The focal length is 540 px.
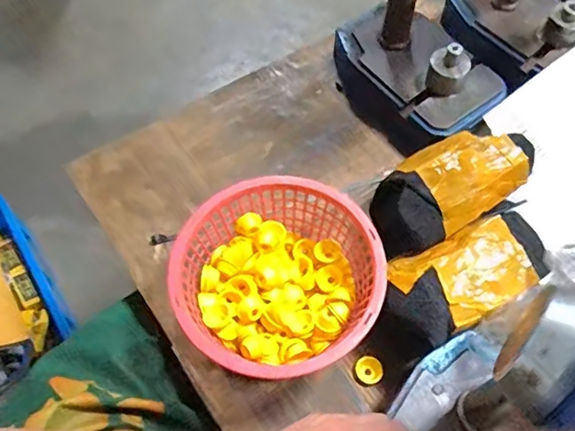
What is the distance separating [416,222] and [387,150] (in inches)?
5.63

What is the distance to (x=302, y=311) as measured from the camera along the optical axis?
1.599ft

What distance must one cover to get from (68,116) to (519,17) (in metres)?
1.215

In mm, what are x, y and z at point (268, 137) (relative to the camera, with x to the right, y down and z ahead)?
(-21, -91, 627)

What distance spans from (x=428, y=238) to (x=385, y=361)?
0.122 m

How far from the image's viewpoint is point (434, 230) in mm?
495

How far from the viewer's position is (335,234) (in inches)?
20.10

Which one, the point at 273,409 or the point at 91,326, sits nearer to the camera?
the point at 273,409

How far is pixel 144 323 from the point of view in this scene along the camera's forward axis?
55.5 centimetres

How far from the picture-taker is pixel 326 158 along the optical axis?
0.611 metres

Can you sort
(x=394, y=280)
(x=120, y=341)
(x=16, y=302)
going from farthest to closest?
(x=16, y=302) > (x=120, y=341) > (x=394, y=280)

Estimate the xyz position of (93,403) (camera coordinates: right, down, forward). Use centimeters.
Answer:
(-16.0, 15.6, 45.8)

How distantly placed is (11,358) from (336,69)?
62.3 centimetres

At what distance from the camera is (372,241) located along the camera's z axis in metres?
0.446

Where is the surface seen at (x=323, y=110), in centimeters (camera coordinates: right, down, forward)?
(4.3, -12.5, 64.2)

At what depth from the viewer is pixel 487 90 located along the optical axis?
58.9cm

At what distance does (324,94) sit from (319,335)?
314 mm

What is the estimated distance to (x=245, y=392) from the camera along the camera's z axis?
487 millimetres

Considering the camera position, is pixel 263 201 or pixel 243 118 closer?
pixel 263 201

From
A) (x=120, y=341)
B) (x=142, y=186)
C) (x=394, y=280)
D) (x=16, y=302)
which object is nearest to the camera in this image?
(x=394, y=280)

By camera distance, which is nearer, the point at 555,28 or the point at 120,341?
the point at 120,341

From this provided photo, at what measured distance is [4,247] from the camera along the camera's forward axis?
1.069 metres

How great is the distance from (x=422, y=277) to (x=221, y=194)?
0.188 m
